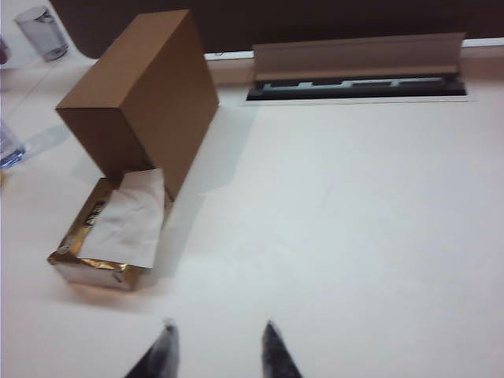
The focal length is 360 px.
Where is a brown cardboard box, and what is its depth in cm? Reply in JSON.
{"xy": [140, 109], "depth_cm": 44.3}
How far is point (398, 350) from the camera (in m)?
0.360
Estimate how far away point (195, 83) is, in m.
0.576
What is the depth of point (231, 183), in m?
0.544
